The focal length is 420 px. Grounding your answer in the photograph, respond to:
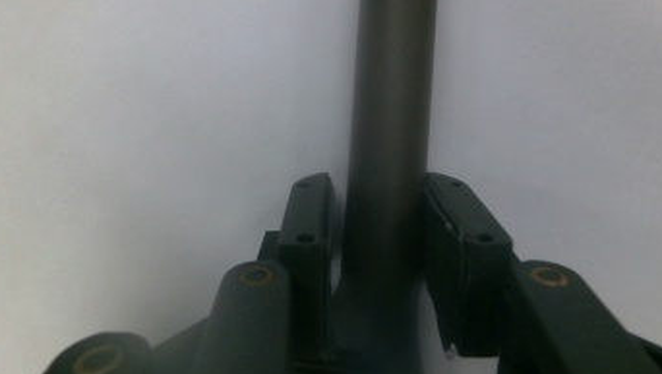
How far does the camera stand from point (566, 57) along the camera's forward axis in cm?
10.8

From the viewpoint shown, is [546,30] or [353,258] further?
[546,30]

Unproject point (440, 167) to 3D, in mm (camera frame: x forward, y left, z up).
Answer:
(110, -29, 5)

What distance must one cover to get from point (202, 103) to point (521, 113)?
8.5 centimetres

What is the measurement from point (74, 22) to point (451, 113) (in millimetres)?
107

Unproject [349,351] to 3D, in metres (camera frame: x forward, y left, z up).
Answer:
(0.084, -0.004, -0.033)

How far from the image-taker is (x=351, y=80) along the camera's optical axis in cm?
11.2

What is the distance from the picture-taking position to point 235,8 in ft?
0.38

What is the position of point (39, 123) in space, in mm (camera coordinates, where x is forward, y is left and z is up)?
(117, 81, 18)

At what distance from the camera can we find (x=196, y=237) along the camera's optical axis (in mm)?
113

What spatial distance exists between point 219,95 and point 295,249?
62 mm

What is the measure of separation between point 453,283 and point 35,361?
0.11 meters

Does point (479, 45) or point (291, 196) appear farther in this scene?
point (479, 45)

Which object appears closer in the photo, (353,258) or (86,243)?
(353,258)

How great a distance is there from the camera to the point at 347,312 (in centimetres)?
8.3

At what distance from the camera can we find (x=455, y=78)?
0.361 feet

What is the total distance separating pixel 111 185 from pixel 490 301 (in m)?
0.10

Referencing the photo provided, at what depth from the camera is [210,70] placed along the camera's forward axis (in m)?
0.11

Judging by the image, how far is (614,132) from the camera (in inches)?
4.20

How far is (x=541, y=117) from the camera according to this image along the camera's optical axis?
0.355ft

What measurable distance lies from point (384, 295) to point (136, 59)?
9.2 cm
